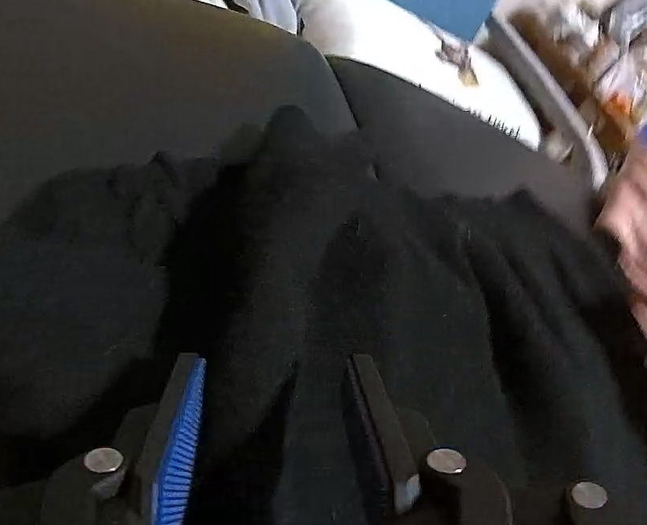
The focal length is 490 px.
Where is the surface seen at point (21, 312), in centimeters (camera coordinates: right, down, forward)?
(-9.0, 1.6, 12.8)

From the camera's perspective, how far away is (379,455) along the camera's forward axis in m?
0.084

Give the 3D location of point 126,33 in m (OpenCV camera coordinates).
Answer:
(-0.108, -0.128, 0.238)

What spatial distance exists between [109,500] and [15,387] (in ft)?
0.232

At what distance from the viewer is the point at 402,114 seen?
1.183 feet

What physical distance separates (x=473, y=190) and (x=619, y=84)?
4.166ft

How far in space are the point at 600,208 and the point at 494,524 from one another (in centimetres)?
58.7

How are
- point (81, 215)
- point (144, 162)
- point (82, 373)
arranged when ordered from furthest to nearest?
1. point (144, 162)
2. point (81, 215)
3. point (82, 373)

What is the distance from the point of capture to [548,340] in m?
0.241

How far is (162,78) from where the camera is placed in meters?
0.235

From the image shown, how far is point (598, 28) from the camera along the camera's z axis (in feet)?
4.189

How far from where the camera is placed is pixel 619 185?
520mm

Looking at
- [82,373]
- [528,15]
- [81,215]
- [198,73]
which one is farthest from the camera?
[528,15]

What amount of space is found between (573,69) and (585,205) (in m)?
0.907

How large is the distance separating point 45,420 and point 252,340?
6.5 centimetres

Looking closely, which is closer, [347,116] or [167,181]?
[167,181]

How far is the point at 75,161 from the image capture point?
180mm

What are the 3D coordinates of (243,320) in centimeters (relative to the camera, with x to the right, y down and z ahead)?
(-2.4, 1.8, 14.7)

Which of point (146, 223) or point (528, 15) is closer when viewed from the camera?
point (146, 223)

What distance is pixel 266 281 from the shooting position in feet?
0.517

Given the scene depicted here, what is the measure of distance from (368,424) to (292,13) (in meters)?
0.678

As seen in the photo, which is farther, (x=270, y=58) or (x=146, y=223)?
(x=270, y=58)

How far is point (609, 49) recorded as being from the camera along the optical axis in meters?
1.213
